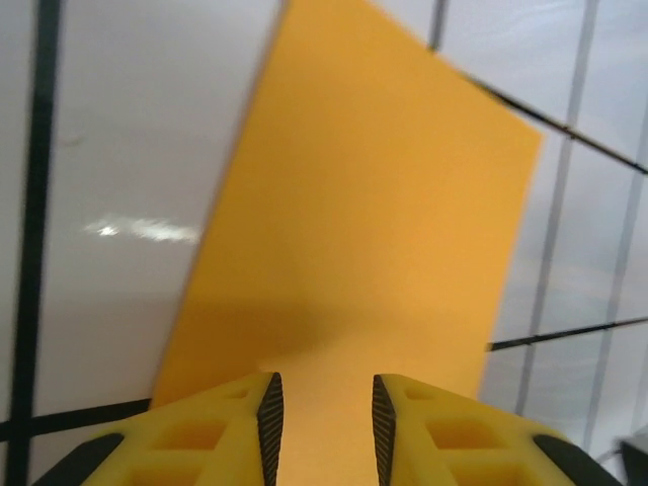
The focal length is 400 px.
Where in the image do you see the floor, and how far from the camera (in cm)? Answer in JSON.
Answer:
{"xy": [111, 152], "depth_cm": 7.9}

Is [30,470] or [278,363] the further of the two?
[278,363]

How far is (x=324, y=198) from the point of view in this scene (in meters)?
0.110

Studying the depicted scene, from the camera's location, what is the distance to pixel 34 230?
0.073 m

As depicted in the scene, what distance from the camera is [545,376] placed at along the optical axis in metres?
0.209

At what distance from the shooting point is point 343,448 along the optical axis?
129 millimetres

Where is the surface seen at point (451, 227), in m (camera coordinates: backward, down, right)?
(-0.144, -0.006, 0.046)

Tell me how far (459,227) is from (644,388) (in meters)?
0.299

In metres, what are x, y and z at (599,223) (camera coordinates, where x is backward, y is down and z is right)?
(-0.221, -0.012, 0.155)

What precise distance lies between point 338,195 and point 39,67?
0.072 meters

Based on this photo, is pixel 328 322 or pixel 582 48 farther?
pixel 582 48

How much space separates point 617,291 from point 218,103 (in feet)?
0.897

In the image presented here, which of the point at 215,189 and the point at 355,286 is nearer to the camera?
the point at 215,189

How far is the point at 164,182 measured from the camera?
0.280ft

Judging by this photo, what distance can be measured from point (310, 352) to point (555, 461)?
0.226ft

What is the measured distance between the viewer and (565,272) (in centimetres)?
20.5

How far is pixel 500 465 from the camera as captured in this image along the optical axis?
0.057 meters

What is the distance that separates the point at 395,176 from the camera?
12.4 cm
